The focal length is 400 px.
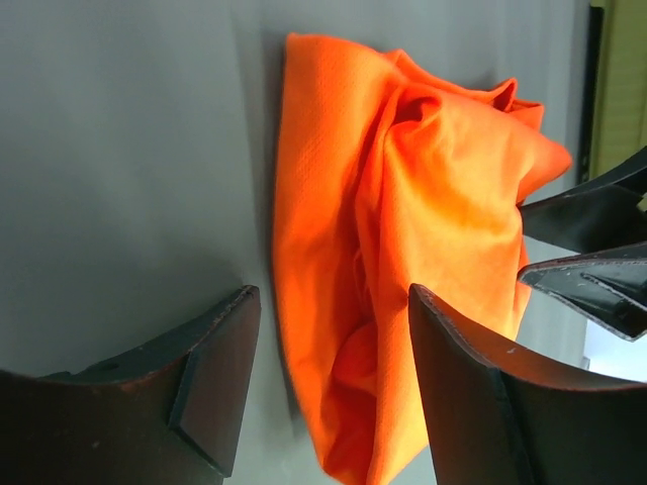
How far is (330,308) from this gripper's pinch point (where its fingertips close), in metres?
0.02

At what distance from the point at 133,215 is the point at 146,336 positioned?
0.125 ft

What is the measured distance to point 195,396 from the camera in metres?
0.08

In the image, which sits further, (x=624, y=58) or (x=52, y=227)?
(x=624, y=58)

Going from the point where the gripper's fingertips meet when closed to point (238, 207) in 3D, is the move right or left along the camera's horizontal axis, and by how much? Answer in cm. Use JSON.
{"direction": "left", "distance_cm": 3.3}

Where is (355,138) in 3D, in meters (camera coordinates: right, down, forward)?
(0.010, -0.038, 0.142)

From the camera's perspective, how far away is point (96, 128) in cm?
10.3

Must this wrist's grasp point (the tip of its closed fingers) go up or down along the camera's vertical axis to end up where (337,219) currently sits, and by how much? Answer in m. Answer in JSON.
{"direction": "up", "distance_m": 0.028}

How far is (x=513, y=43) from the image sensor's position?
289 mm

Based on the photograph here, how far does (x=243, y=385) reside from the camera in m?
0.12

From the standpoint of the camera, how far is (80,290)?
10.7cm

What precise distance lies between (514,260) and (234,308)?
172mm

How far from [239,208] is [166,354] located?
6.7cm

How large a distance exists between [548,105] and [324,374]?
344mm

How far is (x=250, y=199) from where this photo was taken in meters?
0.14

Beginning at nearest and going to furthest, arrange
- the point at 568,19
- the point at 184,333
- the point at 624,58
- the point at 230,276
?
the point at 184,333, the point at 230,276, the point at 568,19, the point at 624,58

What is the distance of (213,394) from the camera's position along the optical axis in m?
0.10

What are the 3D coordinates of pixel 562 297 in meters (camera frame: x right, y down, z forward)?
(0.150, 0.035, 0.251)

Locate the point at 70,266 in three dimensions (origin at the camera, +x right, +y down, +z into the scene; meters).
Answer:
(-0.069, 0.006, 0.104)

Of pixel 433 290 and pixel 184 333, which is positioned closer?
pixel 184 333

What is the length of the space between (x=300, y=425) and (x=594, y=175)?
0.49 m

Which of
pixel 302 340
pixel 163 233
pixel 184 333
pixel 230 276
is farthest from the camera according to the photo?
pixel 302 340

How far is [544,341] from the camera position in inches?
20.21

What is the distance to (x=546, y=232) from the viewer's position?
0.30m

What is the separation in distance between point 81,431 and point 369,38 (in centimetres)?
17.6

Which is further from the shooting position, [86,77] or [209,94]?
[209,94]

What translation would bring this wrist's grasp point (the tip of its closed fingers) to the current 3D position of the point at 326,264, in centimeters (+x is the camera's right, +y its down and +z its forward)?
(-0.2, -1.1, 1.0)
